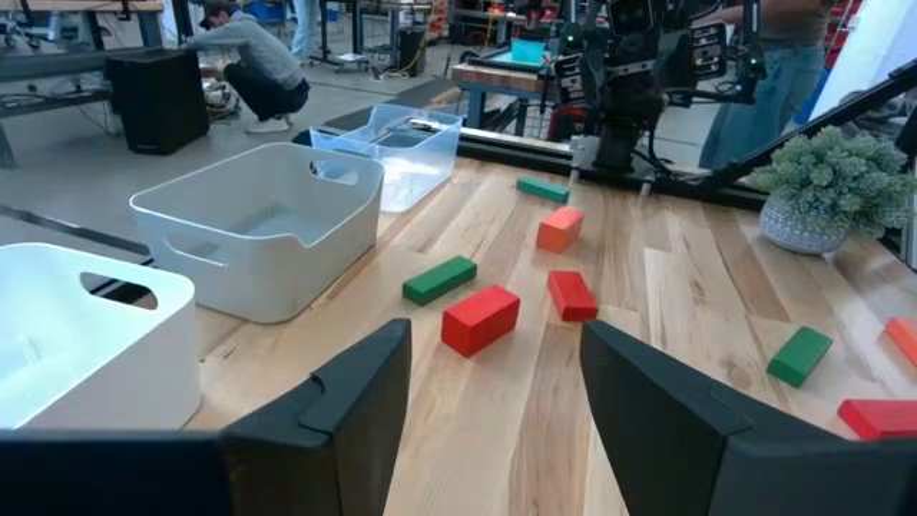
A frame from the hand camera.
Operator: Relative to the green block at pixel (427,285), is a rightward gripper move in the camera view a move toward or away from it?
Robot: Away from
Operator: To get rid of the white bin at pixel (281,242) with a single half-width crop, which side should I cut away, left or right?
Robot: Left
